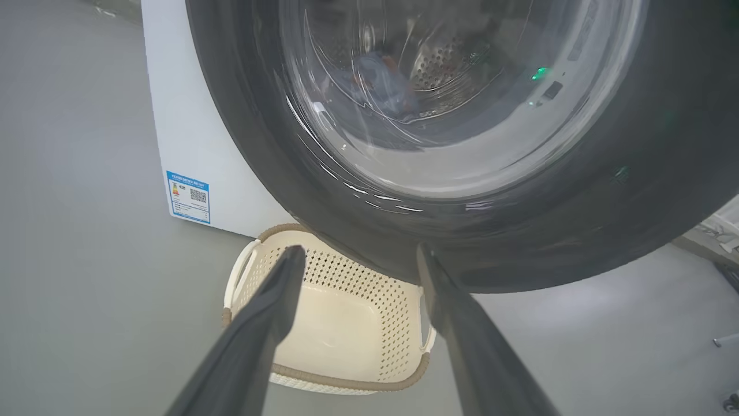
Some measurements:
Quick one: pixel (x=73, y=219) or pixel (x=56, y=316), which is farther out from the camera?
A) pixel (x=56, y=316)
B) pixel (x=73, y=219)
B) pixel (x=73, y=219)
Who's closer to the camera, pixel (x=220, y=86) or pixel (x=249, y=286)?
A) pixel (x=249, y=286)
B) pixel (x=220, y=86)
B) pixel (x=220, y=86)
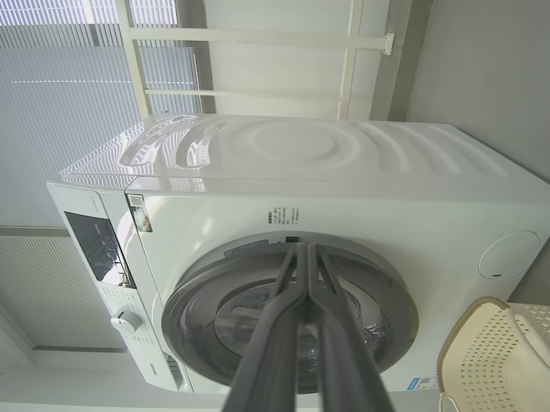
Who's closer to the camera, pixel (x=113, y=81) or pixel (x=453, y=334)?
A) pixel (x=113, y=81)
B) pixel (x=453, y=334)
B) pixel (x=453, y=334)
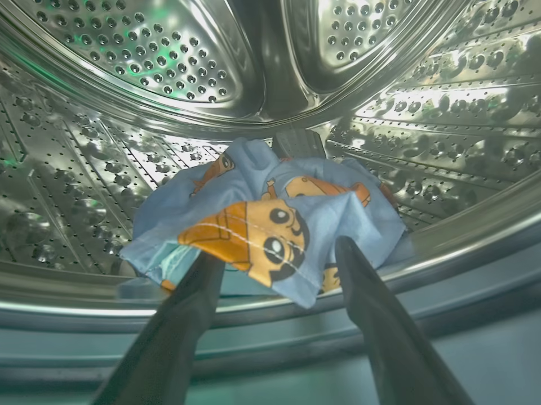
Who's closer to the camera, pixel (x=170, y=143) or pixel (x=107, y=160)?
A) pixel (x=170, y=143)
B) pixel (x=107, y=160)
B) pixel (x=107, y=160)
